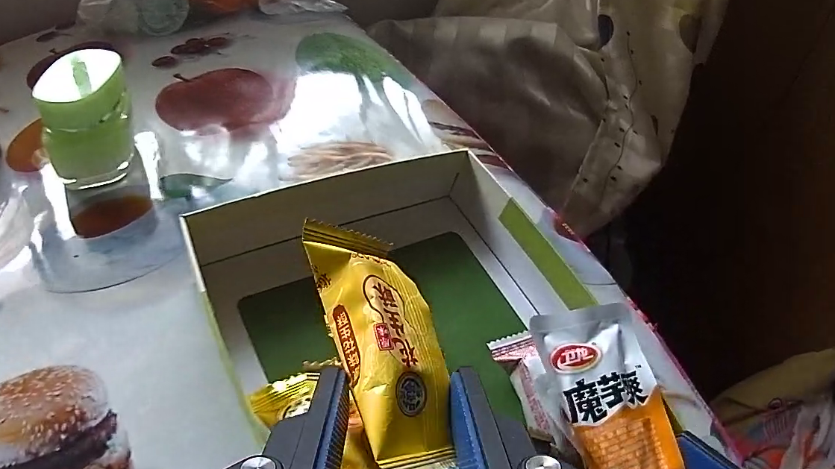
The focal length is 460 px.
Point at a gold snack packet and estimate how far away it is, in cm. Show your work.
Pixel: (379, 317)
Endpoints: (339, 356), (433, 327)
Size in pixels = √((433 − 339)² + (356 − 327)²) = 98 px
Real size ≈ 2.7 cm
Depth = focal length × real size ÷ size in pixels = 460 × 2.7 ÷ 98 = 12.7 cm
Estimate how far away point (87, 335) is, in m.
0.167
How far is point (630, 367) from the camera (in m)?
0.168
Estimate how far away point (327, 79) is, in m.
0.314
